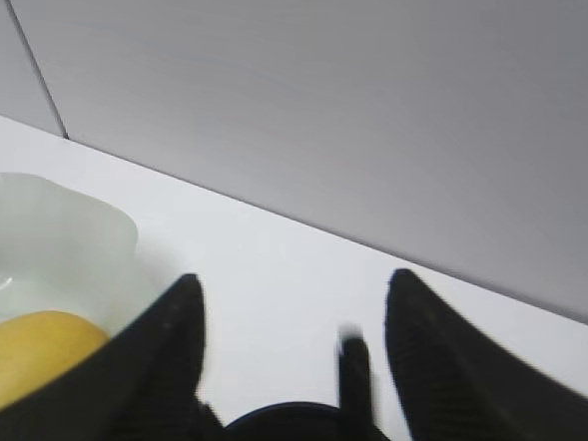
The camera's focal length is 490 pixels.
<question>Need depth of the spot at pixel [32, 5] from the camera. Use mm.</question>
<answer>That's 280 millimetres.</answer>
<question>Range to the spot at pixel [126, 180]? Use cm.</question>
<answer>34.2 centimetres or so.</answer>
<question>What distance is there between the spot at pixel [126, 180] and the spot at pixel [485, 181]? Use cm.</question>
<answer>Around 23.4 centimetres.</answer>
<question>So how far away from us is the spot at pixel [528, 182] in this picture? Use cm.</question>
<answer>Roughly 23.0 centimetres.</answer>
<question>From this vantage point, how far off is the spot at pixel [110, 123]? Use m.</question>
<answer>It's roughly 0.332 metres from the lens.</answer>
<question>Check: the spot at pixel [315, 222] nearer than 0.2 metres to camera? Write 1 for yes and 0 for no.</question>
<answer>0</answer>
